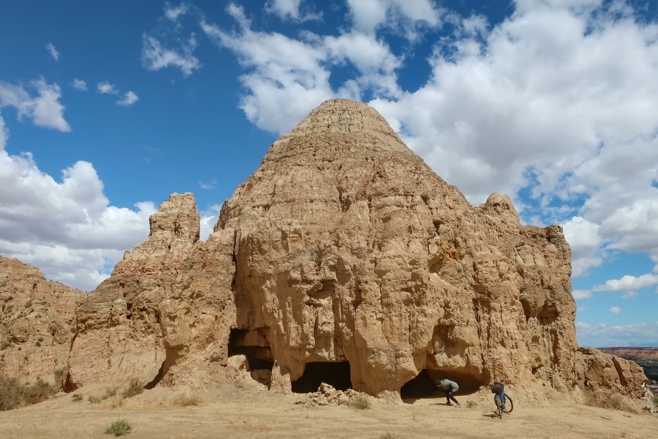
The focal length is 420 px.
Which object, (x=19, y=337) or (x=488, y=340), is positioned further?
(x=19, y=337)

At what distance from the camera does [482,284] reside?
54.2 ft

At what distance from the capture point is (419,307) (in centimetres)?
1508

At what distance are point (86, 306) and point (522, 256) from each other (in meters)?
19.7

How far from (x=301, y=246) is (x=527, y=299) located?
9960 mm

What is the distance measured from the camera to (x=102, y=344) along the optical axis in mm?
18078

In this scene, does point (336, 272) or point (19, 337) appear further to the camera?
point (19, 337)

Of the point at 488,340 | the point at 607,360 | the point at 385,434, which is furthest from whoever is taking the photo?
the point at 607,360

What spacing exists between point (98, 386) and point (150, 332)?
2.85 m

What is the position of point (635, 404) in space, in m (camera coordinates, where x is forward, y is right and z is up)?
(17.20, 12.60, -7.59)

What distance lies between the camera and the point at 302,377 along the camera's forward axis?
1827cm

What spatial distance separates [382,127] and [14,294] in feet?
75.0

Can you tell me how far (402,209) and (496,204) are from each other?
24.8ft

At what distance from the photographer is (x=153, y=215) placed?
22.2m

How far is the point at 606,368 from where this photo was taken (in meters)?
18.5

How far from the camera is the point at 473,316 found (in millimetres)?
16172

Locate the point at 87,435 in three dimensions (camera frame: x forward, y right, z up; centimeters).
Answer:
(998, -576, -516)

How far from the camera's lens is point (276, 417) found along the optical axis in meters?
12.5

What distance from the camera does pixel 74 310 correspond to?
90.3 ft

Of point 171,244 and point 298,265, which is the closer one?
point 298,265

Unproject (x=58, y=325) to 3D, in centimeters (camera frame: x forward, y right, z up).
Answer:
(2366, -1530, -599)

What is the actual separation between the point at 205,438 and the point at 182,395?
5.77 meters

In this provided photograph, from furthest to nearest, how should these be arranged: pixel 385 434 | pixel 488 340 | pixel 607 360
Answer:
1. pixel 607 360
2. pixel 488 340
3. pixel 385 434
